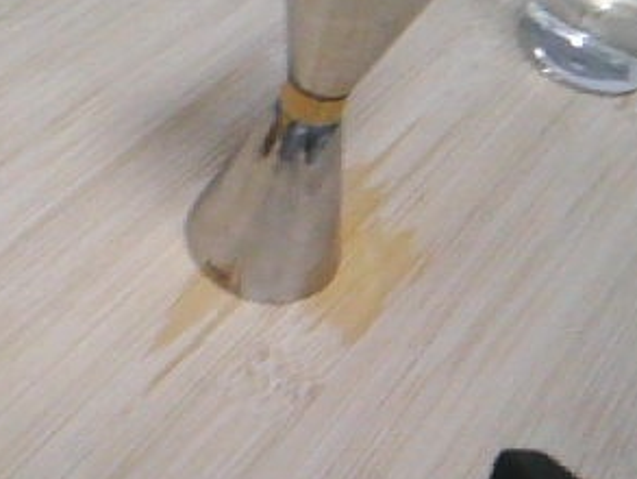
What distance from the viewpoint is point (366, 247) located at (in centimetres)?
28.2

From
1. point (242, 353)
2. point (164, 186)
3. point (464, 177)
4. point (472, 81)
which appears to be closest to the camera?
point (242, 353)

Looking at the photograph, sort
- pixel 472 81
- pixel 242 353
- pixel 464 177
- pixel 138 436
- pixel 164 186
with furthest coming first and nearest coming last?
pixel 472 81
pixel 464 177
pixel 164 186
pixel 242 353
pixel 138 436

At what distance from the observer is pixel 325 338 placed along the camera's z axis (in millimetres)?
260

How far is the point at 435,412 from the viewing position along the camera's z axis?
25.5 centimetres

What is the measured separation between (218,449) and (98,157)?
8.8cm

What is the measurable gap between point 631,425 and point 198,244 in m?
0.11

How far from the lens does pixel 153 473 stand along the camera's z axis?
225 mm

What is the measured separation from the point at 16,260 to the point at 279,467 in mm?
79

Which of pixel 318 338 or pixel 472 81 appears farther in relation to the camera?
pixel 472 81

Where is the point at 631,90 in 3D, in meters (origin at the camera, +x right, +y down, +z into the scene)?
(0.096, -0.047, 0.350)

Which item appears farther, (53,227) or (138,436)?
(53,227)

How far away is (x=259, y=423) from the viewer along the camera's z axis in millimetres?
240

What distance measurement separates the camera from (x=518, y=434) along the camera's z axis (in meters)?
0.26

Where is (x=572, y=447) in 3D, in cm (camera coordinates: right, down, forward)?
(5.8, 4.8, 25.9)

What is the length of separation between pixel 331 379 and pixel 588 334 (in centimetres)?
7.1

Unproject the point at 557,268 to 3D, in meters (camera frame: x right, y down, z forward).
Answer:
(0.062, 0.008, 0.294)

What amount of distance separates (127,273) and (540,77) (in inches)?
6.16

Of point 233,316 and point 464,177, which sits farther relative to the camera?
point 464,177

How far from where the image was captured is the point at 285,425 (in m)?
0.24

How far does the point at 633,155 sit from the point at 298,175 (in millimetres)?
131

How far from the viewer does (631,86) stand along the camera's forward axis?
0.35 meters

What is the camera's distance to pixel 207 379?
0.798 ft
